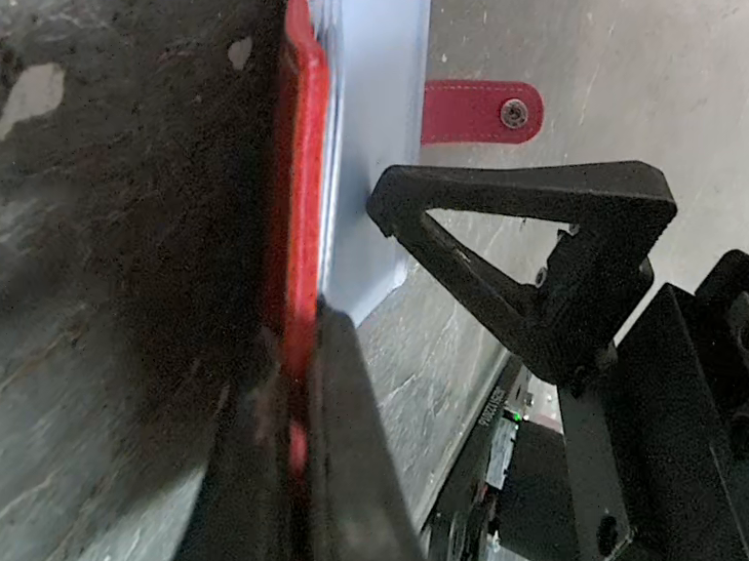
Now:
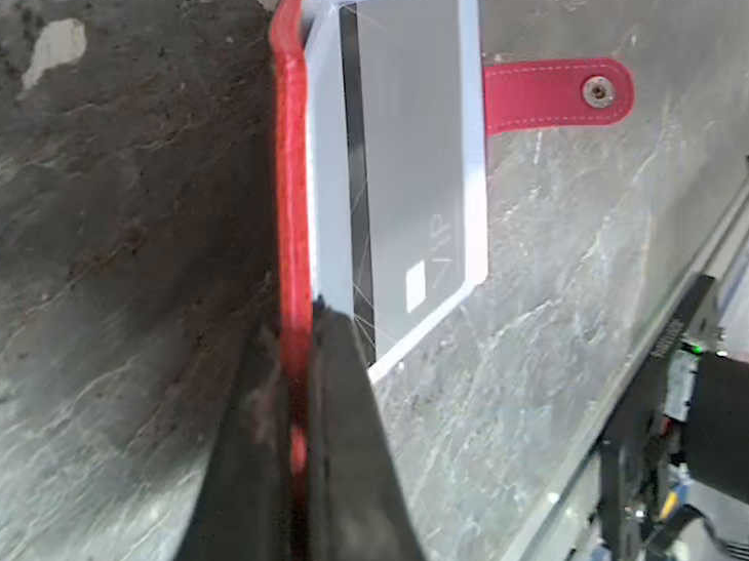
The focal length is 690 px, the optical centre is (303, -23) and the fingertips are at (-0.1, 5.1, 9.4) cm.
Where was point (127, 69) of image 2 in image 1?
[99, 126]
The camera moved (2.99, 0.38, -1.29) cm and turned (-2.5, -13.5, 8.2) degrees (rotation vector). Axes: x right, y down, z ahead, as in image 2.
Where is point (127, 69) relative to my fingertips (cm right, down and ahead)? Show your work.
Match in image 1: (99, 126)
Lens distortion: small
Corrected for the turn = (99, 126) rotated by (2.5, 13.5, -8.2) degrees = (288, 105)
Parallax in x = 288 − 127 = 161 px
Pixels from centre = 288 − 303 = -15 px
Depth = (focal length × move right − pixels from centre × move ahead) ÷ parallax = (690 × 2.99 − (-15) × (-1.29)) ÷ 161 = (2063.1 − 19.35) ÷ 161 = 2043.75 ÷ 161 = 12.7 cm
Right of the camera = (x − centre x) × depth ÷ focal length = (127 − 303) × 12.7 ÷ 690 = -3.2 cm
Down from the camera = (y − centre y) × depth ÷ focal length = (69 − (-23)) × 12.7 ÷ 690 = 1.7 cm
From the fingertips = (right, down, depth) − fingertips = (-3.2, 1.7, 12.7) − (-0.1, 5.1, 9.4) = (-3.1, -3.4, 3.3) cm
If I closed now, would that point be between the fingertips? no
